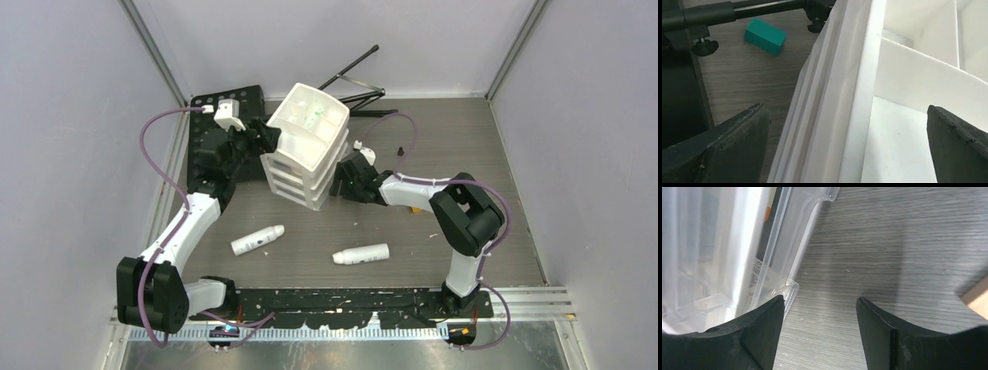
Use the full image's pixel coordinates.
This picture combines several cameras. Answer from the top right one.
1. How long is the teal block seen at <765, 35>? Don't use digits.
five centimetres
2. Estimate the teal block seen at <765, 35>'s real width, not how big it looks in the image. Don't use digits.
three centimetres
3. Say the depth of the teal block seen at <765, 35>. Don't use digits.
forty-one centimetres
